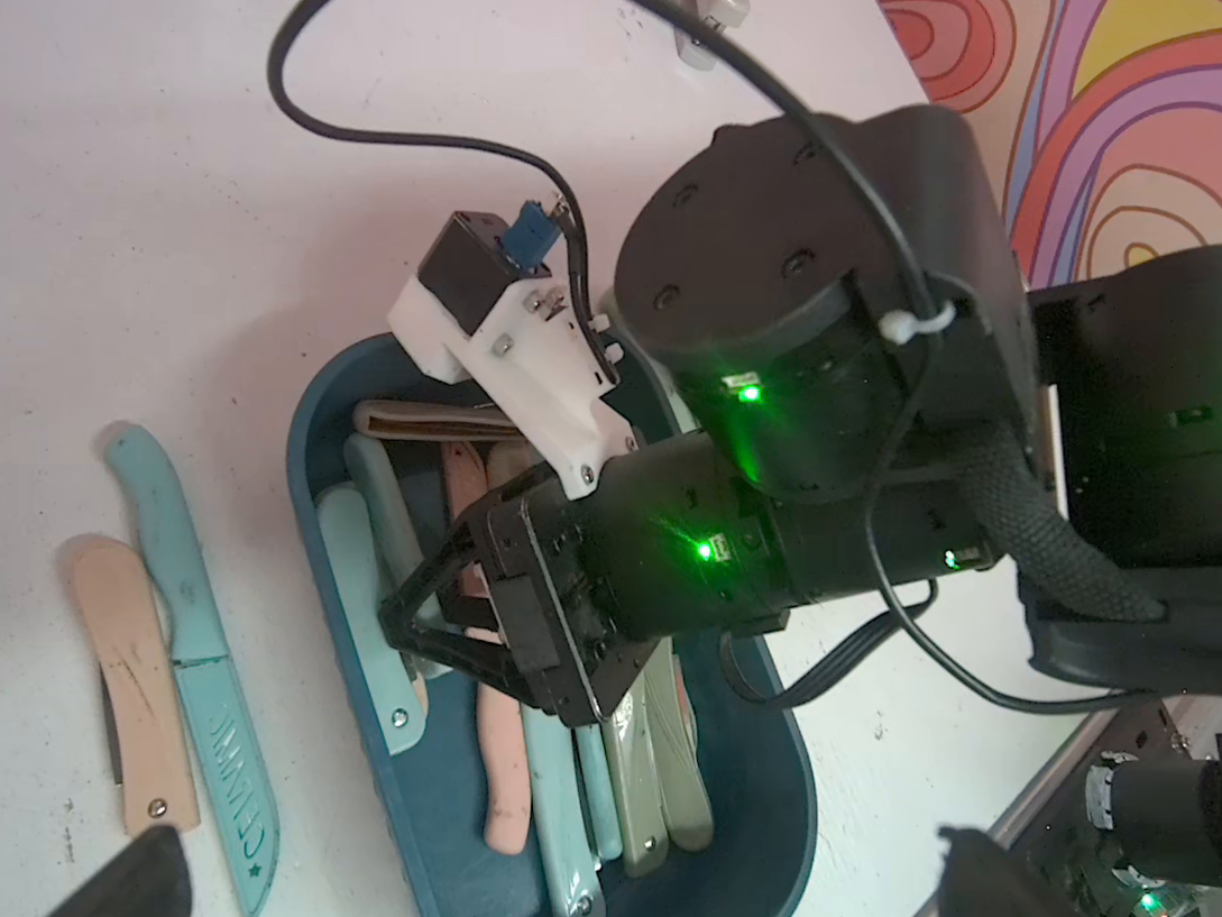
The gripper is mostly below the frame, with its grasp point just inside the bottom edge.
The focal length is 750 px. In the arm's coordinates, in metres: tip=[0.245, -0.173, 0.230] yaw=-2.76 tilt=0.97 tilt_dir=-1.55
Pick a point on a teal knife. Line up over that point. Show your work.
Teal knife: at (209, 686)
Going straight down, the gripper lands at: (283, 824)
Error right in the picture ≈ -0.032 m
Error up in the picture ≈ 0.042 m
Picture right, in the arm's axes = (cos(yaw), sin(yaw)) = (cos(-2.76), sin(-2.76)) = (-0.928, -0.372)
Picture up, in the arm's axes = (-sin(yaw), cos(yaw)) = (0.372, -0.928)
Move = error right × picture right + error up × picture up = -0.032 × (-0.928, -0.372) + 0.042 × (0.372, -0.928) = (0.045, -0.027) m
New position = tip + move = (0.245, -0.173) + (0.045, -0.027) = (0.290, -0.200) m
Distance to move = √(0.045² + (-0.027)²) = 0.052 m
Lined up already (within 0.02 m)? 0.052 ≥ 0.02, so no
